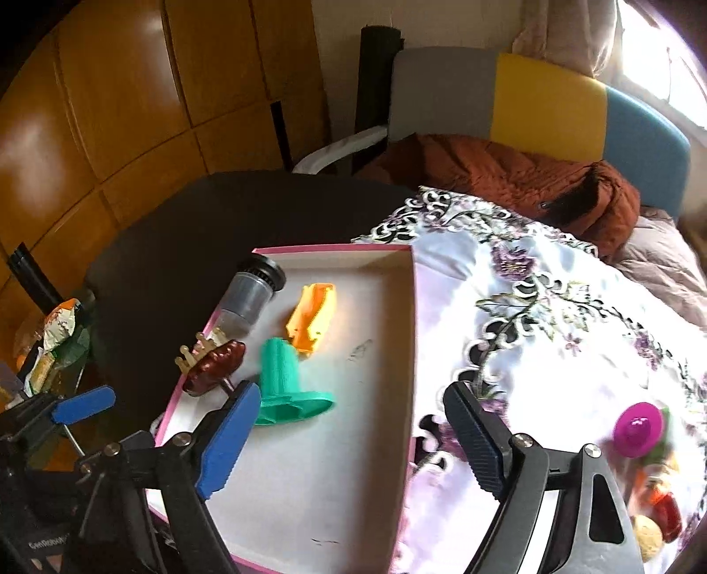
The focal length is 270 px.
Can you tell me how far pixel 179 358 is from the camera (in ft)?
0.604

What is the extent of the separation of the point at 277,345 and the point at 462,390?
14.4 centimetres

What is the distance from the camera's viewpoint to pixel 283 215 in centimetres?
41.4

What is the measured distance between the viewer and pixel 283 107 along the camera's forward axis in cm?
93.8

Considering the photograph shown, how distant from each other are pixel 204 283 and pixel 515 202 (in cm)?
58.9

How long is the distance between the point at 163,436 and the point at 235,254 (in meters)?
0.268

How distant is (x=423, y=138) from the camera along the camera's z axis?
653 mm

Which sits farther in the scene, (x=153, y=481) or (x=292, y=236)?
(x=292, y=236)

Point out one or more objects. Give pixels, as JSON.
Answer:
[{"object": "magenta disc", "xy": [640, 429]}]

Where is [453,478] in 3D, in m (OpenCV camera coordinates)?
(0.071, 0.118, 0.153)

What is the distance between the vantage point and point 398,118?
787 mm

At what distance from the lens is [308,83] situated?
38.13 inches

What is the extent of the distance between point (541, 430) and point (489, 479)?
0.153 m

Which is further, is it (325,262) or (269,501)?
(325,262)

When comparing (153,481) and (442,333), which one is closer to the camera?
(153,481)

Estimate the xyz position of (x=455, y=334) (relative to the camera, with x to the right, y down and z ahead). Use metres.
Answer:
(0.095, 0.024, 0.237)

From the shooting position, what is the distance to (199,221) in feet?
1.524

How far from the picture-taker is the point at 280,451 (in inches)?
7.01
